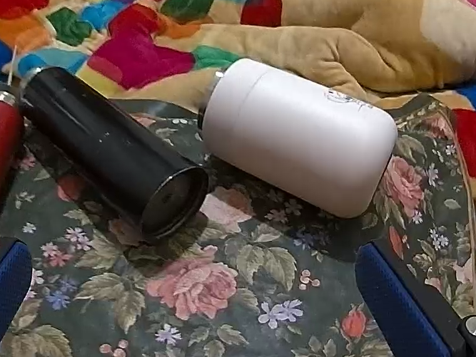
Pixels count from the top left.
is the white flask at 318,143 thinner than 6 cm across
No
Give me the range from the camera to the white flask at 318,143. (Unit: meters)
0.242
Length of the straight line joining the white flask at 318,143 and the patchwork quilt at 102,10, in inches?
27.3
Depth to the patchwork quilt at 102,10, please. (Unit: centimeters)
81.2
